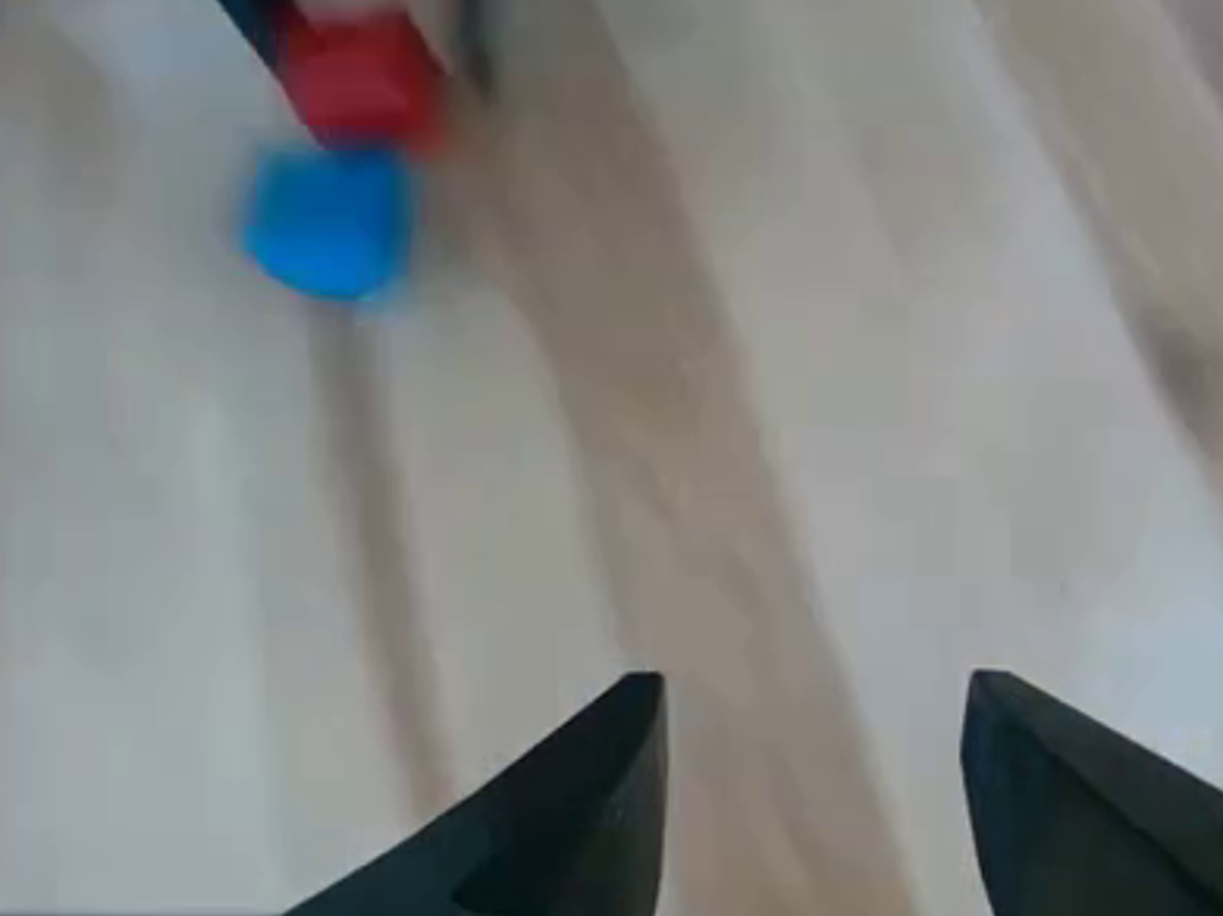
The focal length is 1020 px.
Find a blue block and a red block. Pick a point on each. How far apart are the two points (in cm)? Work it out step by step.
Blue block: pixel (327, 227), depth ≈ 25.6 cm
Red block: pixel (355, 64), depth ≈ 26.3 cm
Difference in the image plane ≈ 4.5 cm
Depth difference = 26.3 − 25.6 = 0.7 cm
Straight-line distance = √(difference in the image plane² + depth difference²) = √(4.5² + 0.7²) = 4.6 cm
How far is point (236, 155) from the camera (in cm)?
29.7
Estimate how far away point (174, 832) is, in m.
0.238
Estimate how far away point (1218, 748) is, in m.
0.201
